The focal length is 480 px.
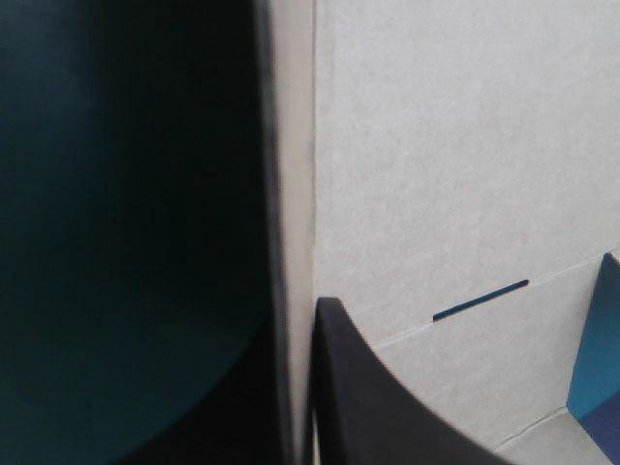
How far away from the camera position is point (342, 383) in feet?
0.260

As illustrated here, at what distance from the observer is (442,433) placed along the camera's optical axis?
0.065m

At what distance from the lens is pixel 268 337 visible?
9.4 cm

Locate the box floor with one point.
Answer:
[456, 175]

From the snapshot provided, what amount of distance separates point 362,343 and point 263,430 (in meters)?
0.033

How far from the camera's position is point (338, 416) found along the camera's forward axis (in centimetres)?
7.0

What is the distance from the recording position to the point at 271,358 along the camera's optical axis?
0.087 meters

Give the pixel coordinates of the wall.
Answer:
[291, 193]

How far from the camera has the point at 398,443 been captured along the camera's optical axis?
0.062 metres

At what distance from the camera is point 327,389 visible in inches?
3.36

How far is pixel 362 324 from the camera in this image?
0.666ft

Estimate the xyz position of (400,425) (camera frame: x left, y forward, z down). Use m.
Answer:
(-0.013, 0.067, 0.030)

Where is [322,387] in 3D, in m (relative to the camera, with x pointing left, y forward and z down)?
(-0.003, 0.095, 0.035)
